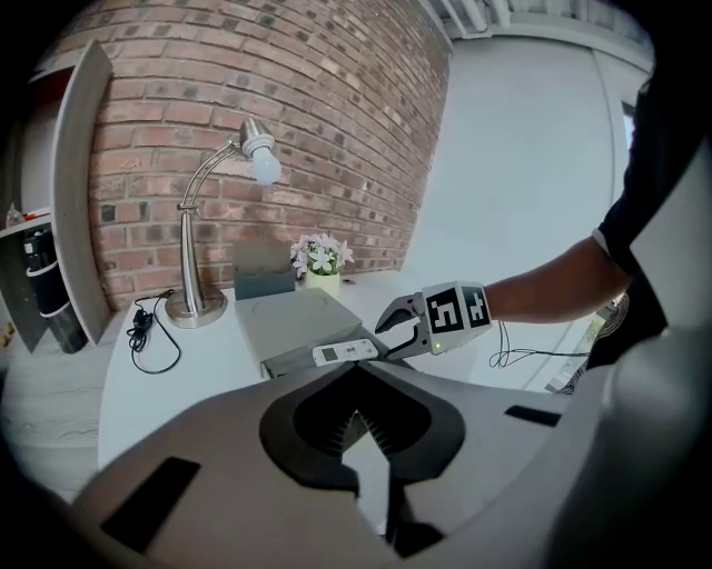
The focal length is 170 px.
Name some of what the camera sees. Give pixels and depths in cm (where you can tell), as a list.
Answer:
- bench (155, 385)
- white remote (345, 355): 31.3 cm

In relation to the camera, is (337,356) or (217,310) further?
(217,310)

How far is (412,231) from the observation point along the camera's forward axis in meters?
1.05

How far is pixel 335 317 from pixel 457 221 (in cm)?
92.6

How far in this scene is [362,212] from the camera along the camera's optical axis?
69.2 centimetres

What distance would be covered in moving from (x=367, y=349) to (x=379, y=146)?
76.0 centimetres

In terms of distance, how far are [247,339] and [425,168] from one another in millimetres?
1178

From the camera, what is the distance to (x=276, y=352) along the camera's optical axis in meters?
0.25

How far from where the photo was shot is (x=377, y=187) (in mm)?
683

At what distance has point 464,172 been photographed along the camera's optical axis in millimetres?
782

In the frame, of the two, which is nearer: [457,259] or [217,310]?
[217,310]

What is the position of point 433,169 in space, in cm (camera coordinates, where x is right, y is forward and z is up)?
(51.1, 89.8, 72.4)

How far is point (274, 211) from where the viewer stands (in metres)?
0.45

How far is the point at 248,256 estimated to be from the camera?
1.314 feet

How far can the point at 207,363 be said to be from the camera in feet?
0.74

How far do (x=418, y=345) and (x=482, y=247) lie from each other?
0.86m

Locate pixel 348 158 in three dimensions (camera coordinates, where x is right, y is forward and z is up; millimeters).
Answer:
(-17, 529, 451)
